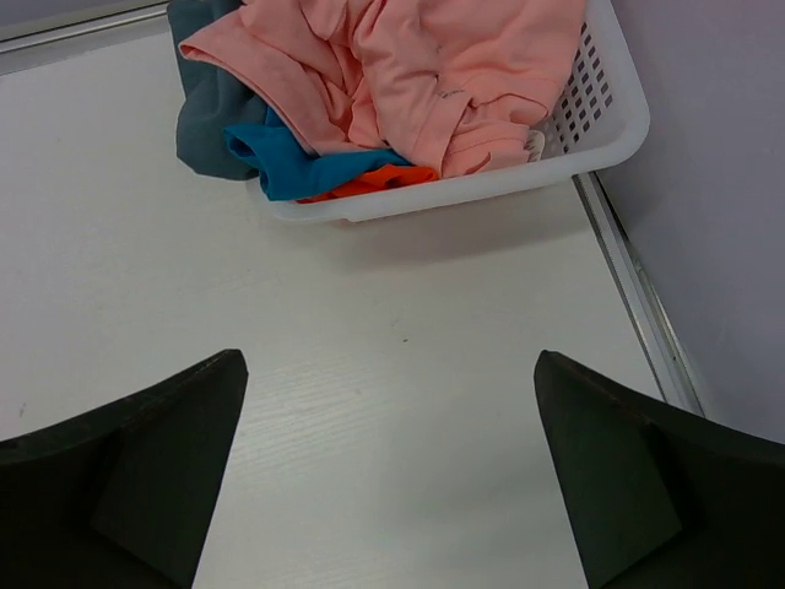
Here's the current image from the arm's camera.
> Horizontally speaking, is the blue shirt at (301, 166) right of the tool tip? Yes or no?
no
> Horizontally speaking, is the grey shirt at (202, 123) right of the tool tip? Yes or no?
no
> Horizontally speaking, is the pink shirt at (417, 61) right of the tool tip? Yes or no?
yes
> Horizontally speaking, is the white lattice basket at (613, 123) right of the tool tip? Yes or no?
yes
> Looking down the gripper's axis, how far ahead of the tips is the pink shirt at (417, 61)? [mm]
Approximately 239mm.
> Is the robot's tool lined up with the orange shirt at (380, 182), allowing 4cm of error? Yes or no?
no
